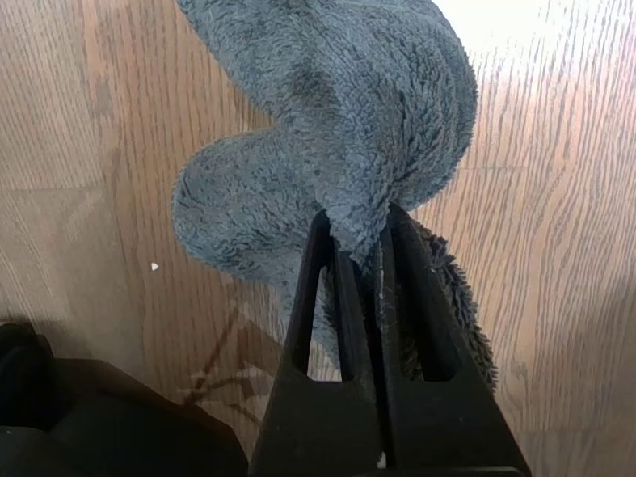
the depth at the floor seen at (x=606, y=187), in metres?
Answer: 0.476 metres
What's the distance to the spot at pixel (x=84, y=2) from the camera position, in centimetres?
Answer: 40.3 centimetres
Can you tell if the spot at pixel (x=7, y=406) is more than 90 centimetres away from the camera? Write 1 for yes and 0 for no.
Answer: 0
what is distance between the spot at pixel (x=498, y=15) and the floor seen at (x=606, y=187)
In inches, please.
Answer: 7.5 inches
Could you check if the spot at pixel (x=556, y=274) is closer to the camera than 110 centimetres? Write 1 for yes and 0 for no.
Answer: 1
